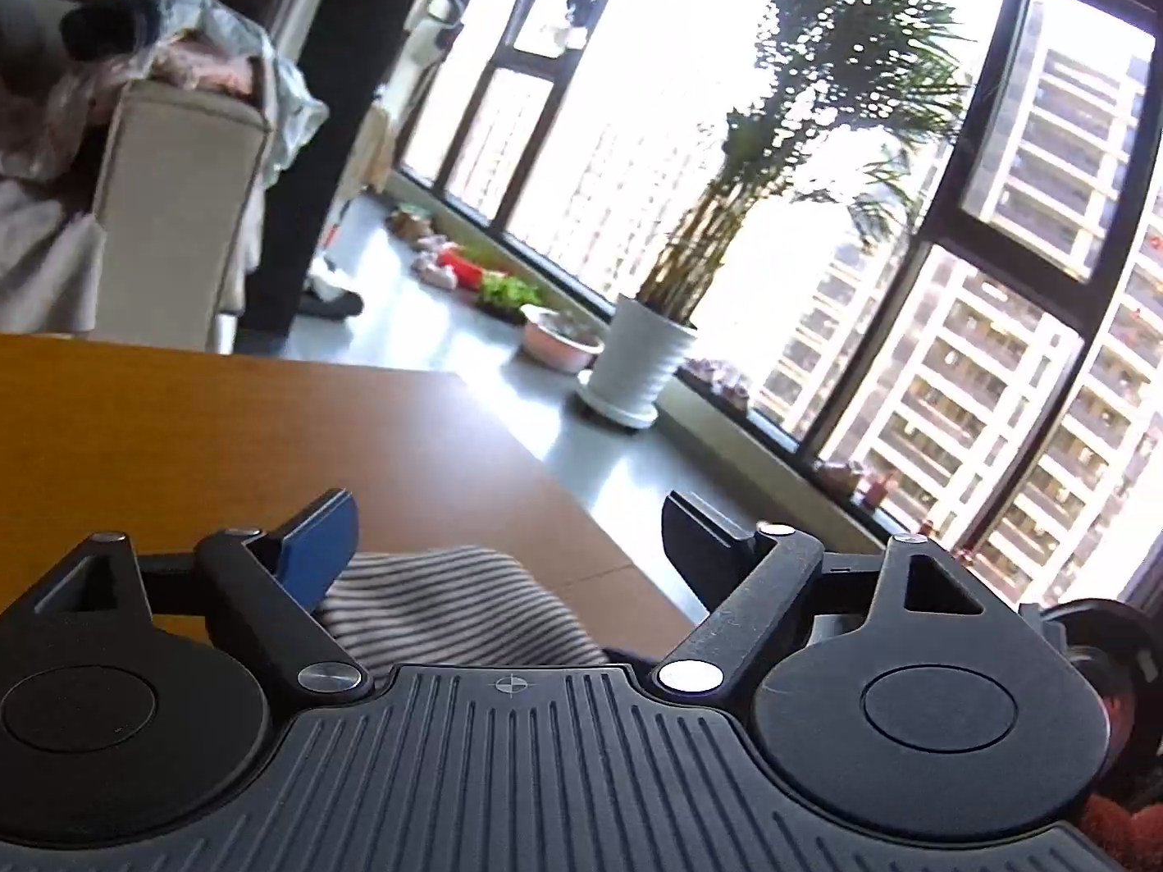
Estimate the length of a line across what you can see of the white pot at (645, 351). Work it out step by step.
Actual size ≈ 39.6 cm
Edge pixels: (607, 418), (659, 315)
Apparent size = √((659 - 607)² + (418 - 315)²) = 115 px
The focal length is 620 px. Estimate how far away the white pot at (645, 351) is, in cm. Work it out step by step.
Distance from the camera = focal length · actual size / apparent size = 620 · 39.6 / 115 = 213.5 cm
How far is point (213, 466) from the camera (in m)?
0.338
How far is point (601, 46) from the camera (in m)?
2.791
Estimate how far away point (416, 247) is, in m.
3.166
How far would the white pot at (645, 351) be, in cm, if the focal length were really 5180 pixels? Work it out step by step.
Distance from the camera = focal length · actual size / apparent size = 5180 · 39.6 / 115 = 1783.7 cm
